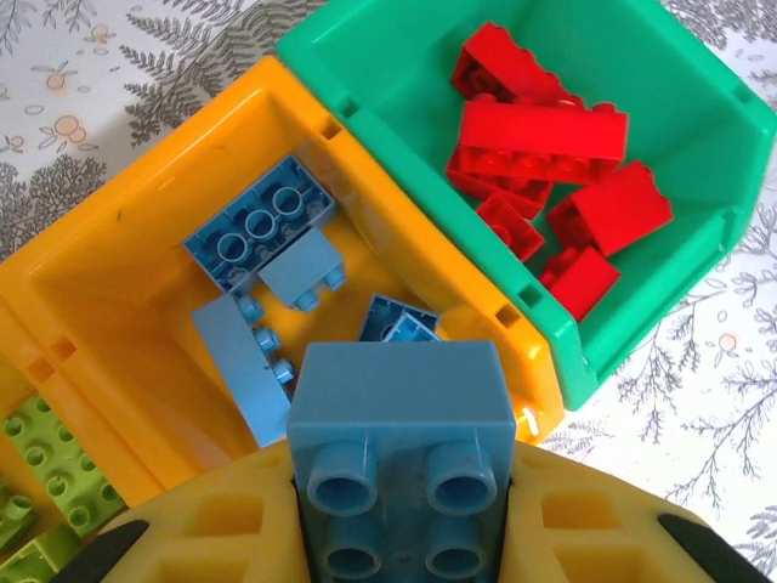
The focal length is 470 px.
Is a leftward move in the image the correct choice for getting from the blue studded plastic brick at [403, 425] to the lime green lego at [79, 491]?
yes
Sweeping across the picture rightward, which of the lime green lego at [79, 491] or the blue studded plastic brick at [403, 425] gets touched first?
the lime green lego
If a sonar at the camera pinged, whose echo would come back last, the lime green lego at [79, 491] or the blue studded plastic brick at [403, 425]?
the lime green lego
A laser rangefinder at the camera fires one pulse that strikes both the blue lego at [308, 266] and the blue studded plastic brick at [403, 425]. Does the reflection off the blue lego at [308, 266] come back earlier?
no
